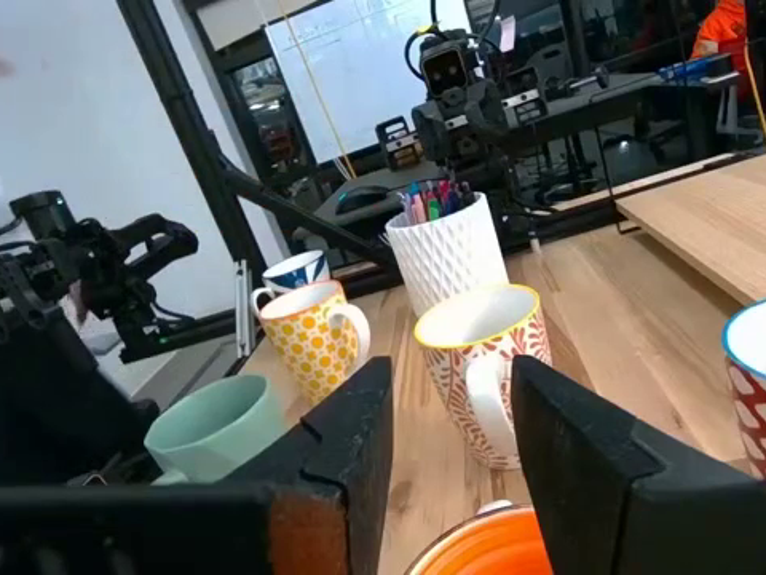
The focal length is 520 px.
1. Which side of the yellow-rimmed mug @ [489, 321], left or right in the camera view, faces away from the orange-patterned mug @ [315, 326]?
right
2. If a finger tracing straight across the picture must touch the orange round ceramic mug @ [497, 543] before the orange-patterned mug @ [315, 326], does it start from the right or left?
right
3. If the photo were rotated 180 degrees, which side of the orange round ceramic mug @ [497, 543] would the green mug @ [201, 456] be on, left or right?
right
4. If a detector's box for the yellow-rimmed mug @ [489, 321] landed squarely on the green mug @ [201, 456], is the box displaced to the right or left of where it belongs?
left
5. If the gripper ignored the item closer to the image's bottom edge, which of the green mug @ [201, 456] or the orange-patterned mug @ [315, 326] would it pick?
the orange-patterned mug
